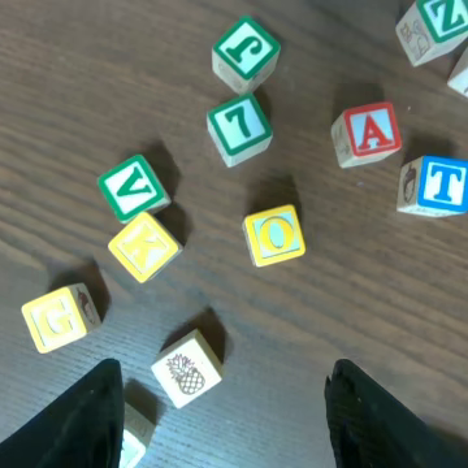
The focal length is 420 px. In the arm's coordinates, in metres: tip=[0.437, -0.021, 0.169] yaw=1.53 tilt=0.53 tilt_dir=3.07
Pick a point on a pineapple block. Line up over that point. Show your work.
Pineapple block: pixel (187, 364)
Spot straight below the gripper: (213, 307)
Gap right in the picture ≈ -0.015 m
Gap up in the picture ≈ -0.030 m
Picture right, in the arm's axes = (cos(yaw), sin(yaw)) = (cos(1.53), sin(1.53)) = (0.041, 0.999)
Picture up, in the arm's axes = (-sin(yaw), cos(yaw)) = (-0.999, 0.041)
Move = gap right × picture right + gap up × picture up = -0.015 × (0.041, 0.999) + (-0.030) × (-0.999, 0.041) = (0.029, -0.016) m
New position = tip + move = (0.437, -0.021) + (0.029, -0.016) = (0.466, -0.037) m
Distance to move = √(0.029² + (-0.016)²) = 0.033 m
Already lined up (within 0.02 m)? 0.033 ≥ 0.02, so no
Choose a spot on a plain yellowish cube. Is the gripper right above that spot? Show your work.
Plain yellowish cube: pixel (60, 313)
Spot straight below the gripper: (213, 307)
Gap right in the picture ≈ -0.087 m
Gap up in the picture ≈ -0.003 m
Picture right, in the arm's axes = (cos(yaw), sin(yaw)) = (cos(1.53), sin(1.53)) = (0.041, 0.999)
Picture up, in the arm's axes = (-sin(yaw), cos(yaw)) = (-0.999, 0.041)
Move = gap right × picture right + gap up × picture up = -0.087 × (0.041, 0.999) + (-0.003) × (-0.999, 0.041) = (-0.001, -0.087) m
New position = tip + move = (0.437, -0.021) + (-0.001, -0.087) = (0.436, -0.108) m
Distance to move = √((-0.001)² + (-0.087)²) = 0.087 m
Lined up (within 0.02 m)? 0.087 ≥ 0.02, so no
